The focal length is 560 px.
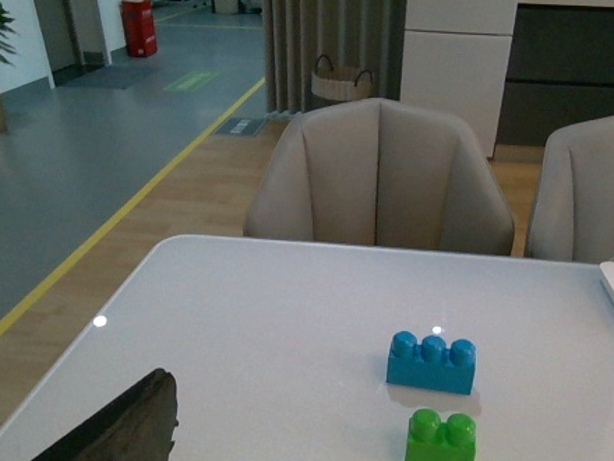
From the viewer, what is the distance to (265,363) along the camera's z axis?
653 mm

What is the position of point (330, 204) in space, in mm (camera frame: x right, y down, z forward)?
(43, -45, 1018)

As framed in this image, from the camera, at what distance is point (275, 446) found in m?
0.536

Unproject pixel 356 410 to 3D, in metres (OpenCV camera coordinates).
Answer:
(0.053, 0.191, 0.579)

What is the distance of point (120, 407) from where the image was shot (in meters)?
0.086

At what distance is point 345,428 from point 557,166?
2.086 feet

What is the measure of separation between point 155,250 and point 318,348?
1.200 feet

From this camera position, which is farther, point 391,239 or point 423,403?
point 391,239

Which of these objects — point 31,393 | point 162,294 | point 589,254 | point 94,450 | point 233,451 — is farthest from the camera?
point 589,254

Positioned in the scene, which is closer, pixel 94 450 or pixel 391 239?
pixel 94 450

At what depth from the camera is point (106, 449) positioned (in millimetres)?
77

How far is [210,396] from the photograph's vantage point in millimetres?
607

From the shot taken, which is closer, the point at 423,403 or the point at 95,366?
the point at 423,403

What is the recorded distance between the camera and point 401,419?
56.3 centimetres

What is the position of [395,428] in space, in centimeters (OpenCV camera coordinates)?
(9.0, 20.2, 55.1)

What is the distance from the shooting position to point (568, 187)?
3.072 ft

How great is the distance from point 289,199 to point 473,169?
32.3 cm

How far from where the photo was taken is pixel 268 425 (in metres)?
0.563

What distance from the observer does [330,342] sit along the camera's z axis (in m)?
0.684

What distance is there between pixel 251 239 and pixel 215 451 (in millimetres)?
458

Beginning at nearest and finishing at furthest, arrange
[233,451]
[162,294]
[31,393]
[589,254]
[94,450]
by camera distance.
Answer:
[94,450] < [233,451] < [31,393] < [162,294] < [589,254]

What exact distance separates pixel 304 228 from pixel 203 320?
0.329m

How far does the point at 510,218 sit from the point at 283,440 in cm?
58.0
